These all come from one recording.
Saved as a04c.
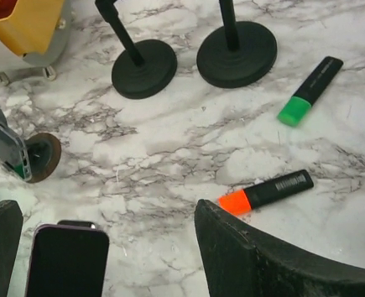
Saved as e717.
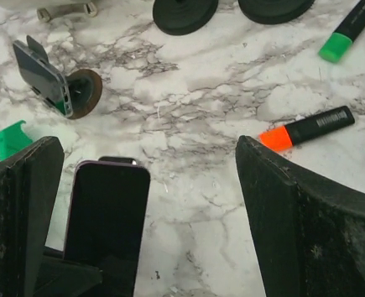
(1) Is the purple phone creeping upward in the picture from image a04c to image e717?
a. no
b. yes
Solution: b
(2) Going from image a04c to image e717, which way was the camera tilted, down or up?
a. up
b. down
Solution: b
